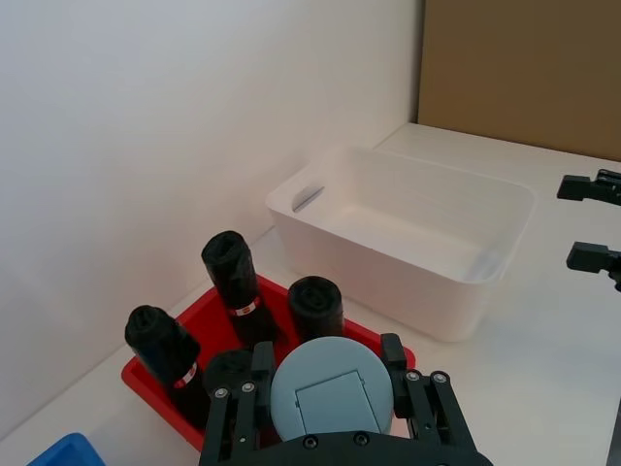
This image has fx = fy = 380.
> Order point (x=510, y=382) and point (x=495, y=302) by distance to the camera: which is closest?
point (x=510, y=382)
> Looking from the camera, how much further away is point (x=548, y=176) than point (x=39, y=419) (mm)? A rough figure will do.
270 millimeters
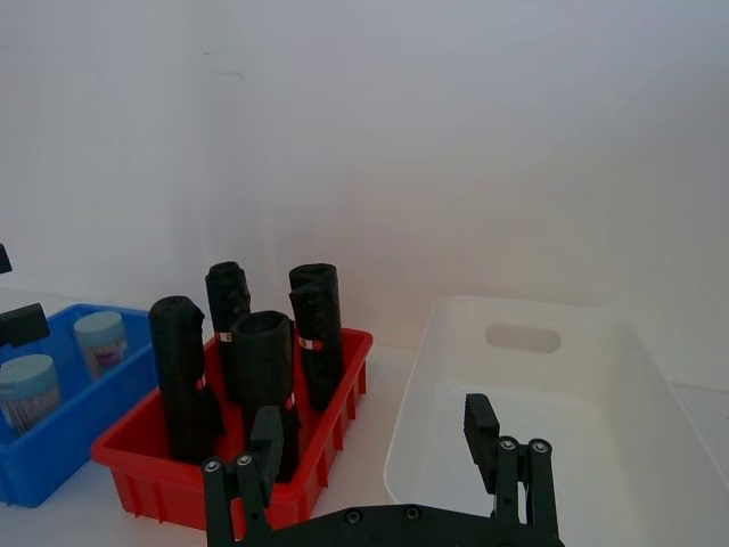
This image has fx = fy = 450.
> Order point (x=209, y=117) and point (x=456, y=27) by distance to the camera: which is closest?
point (x=456, y=27)
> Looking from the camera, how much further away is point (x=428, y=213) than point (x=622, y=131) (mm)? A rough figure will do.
93 millimeters
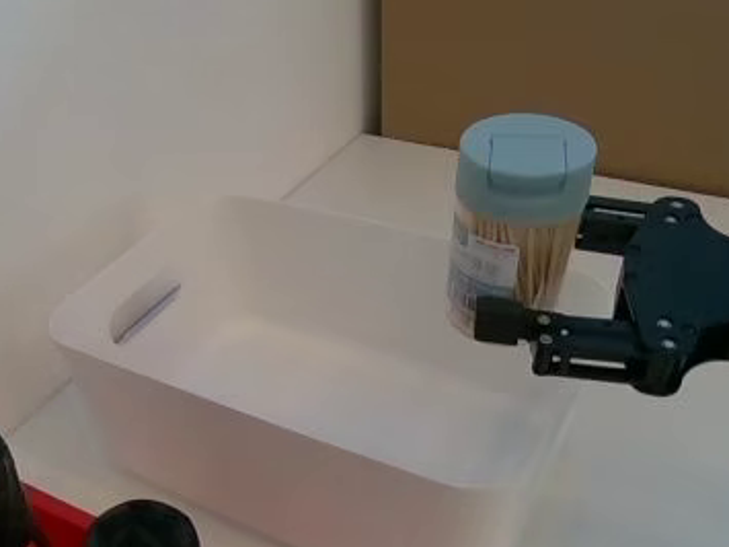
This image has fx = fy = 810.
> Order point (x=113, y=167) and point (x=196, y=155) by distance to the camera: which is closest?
point (x=113, y=167)
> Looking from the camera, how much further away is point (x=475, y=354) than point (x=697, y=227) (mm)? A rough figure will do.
228 millimeters
